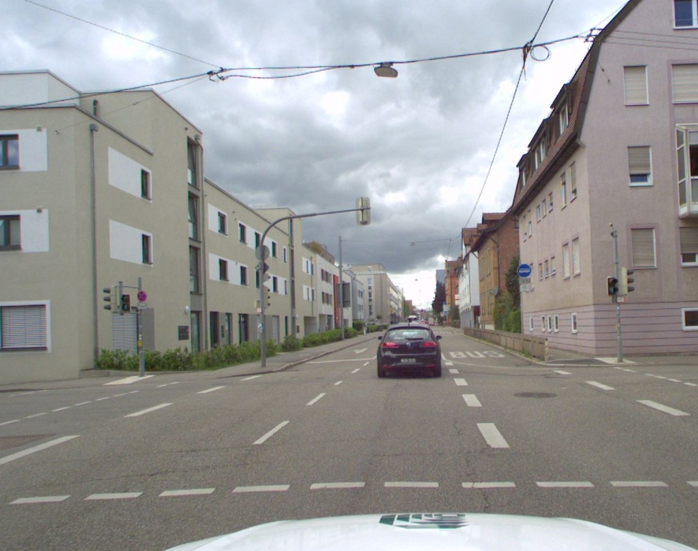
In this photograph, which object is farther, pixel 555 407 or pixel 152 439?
pixel 555 407

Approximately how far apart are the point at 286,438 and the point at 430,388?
5212 millimetres

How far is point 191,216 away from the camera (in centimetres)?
3065

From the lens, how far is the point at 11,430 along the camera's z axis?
30.7ft

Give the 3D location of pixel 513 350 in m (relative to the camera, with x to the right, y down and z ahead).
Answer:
(7.58, 3.38, 23.02)

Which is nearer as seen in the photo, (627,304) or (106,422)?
(106,422)

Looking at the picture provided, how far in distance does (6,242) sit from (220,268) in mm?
13132

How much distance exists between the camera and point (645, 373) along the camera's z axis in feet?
42.0

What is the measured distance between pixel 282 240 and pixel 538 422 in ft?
136

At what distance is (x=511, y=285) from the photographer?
35.6 metres

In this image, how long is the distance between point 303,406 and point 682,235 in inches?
583

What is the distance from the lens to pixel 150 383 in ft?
56.2

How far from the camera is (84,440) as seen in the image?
7917mm

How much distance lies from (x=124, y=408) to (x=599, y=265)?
14813mm

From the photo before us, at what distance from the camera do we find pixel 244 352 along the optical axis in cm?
2227

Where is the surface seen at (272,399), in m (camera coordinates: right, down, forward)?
(-1.50, 2.52, 10.91)

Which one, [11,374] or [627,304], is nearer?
[627,304]

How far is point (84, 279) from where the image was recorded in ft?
67.0

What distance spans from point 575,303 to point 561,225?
11.8 feet

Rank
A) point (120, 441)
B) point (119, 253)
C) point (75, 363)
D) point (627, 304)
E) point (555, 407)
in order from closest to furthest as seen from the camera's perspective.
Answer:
1. point (120, 441)
2. point (555, 407)
3. point (627, 304)
4. point (75, 363)
5. point (119, 253)

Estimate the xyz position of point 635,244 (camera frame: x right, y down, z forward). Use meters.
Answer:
(9.70, -1.06, 16.76)

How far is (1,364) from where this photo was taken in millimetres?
20044

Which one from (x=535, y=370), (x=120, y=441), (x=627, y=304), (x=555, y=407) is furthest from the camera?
(x=627, y=304)
